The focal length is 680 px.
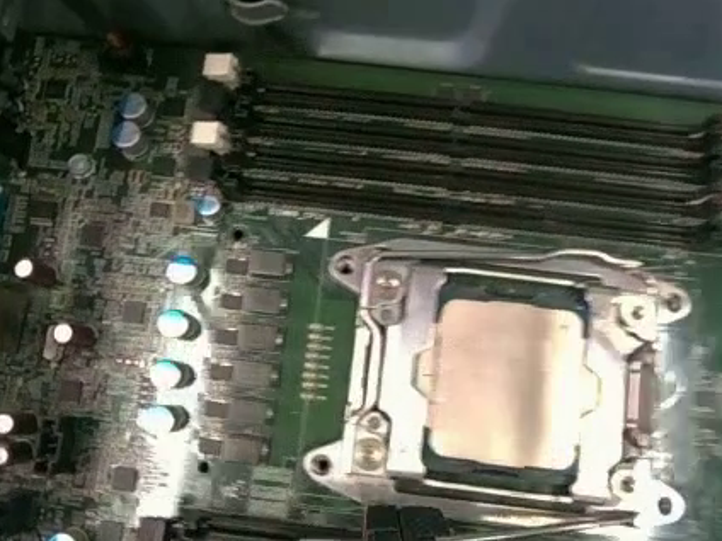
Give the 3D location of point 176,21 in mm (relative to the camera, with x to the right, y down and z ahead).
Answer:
(-55, -74, 200)

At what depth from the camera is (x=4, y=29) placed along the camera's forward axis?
0.170 meters

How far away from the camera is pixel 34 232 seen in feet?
0.662

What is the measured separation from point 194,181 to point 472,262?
8.2 cm

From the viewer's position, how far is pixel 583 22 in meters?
0.180

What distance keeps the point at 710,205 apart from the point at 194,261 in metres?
0.148

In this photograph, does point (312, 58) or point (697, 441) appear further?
point (312, 58)

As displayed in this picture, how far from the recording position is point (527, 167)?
0.666 feet

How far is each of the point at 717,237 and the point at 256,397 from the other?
13.9cm

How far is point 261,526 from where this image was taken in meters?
0.184

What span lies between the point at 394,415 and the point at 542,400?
0.133 feet

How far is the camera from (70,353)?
7.67 inches

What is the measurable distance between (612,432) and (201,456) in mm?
114

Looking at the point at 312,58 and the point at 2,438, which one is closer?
the point at 2,438

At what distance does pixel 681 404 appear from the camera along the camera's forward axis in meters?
0.192

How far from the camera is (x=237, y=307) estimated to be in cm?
19.6

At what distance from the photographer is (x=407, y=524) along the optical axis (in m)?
0.143

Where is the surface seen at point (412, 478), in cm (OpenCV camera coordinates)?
(1.4, 5.7, 18.4)

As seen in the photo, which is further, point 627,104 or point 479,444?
point 627,104

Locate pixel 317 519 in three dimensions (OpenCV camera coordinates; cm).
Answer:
(-1.2, 6.9, 18.6)

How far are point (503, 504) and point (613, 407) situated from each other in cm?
4.1
